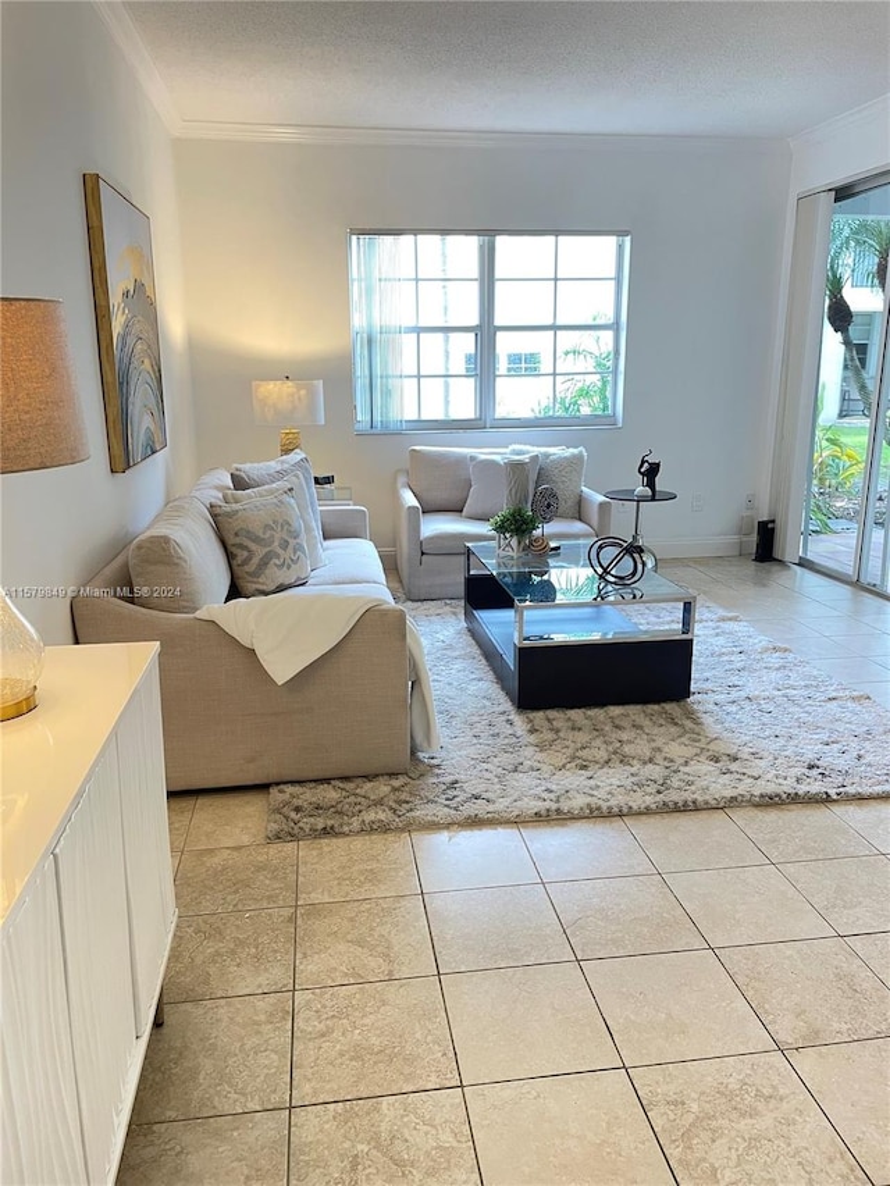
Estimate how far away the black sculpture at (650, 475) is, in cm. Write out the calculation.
Opposite edges: (651, 451), (644, 495)
Physical span ≈ 25.3 cm
Apparent span = √((651 - 644)² + (495 - 451)²) = 45 px
Focal length ≈ 890 px
Distance = focal length · physical span / apparent span = 890 · 25.3 / 45 = 500.4 cm
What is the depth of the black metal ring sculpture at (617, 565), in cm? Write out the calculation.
Opposite edges: (588, 562), (647, 562)
Physical span ≈ 26.3 cm
Apparent span = 647 - 588 = 59 px
Distance = focal length · physical span / apparent span = 890 · 26.3 / 59 = 396.7 cm
